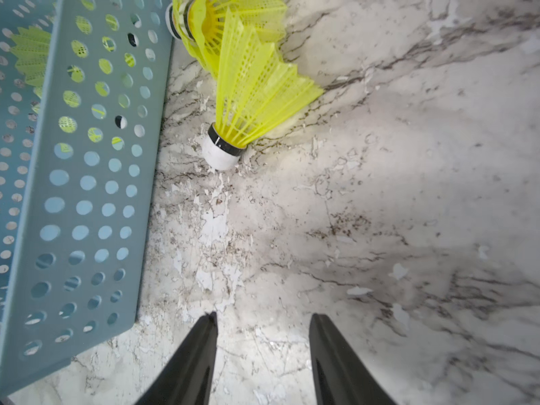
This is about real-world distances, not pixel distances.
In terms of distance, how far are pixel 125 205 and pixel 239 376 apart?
0.439ft

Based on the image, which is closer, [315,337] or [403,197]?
[315,337]

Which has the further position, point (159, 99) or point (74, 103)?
point (159, 99)

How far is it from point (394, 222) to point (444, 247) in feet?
0.075

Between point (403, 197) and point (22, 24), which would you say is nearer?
point (403, 197)

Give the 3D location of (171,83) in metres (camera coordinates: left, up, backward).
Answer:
(0.088, 0.099, -0.197)

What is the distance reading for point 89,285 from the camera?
140mm

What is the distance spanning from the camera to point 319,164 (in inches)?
5.54

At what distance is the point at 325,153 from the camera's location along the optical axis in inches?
5.50

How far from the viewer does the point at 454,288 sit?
111 millimetres

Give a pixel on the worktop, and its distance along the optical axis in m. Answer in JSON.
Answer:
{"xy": [422, 210], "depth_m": 0.119}

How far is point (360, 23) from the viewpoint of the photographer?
14.0cm

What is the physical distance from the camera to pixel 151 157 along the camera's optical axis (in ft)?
0.587

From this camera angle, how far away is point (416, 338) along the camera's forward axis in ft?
0.373

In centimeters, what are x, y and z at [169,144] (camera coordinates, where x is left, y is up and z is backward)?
(8.7, 4.7, -19.0)

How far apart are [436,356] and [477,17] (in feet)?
0.510

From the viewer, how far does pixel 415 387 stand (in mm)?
112

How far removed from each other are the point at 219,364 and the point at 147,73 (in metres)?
0.205
